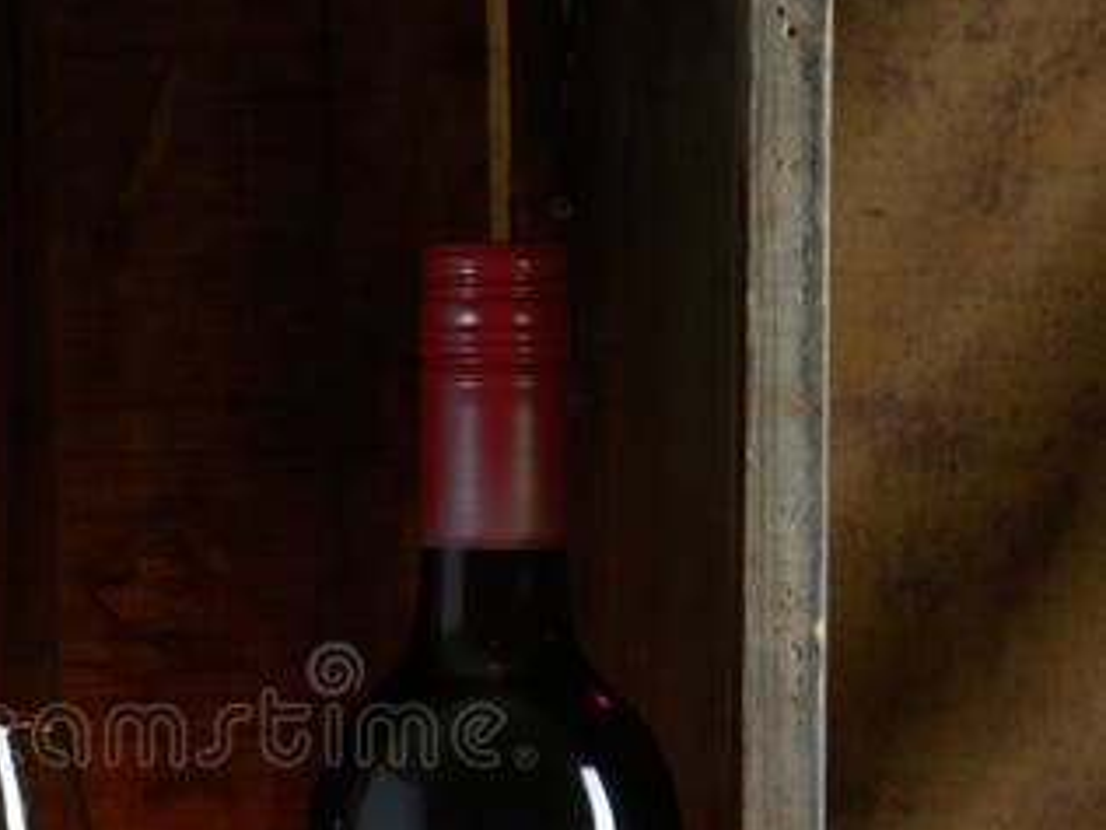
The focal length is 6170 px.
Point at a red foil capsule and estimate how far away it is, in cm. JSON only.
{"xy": [495, 397], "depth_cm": 123.5}
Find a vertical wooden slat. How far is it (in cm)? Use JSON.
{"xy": [789, 579], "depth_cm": 117.7}
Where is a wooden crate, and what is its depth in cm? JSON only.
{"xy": [127, 436], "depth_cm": 142.5}
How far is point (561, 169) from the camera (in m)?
1.41
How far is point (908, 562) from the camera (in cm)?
150.7
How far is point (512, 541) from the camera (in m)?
1.25
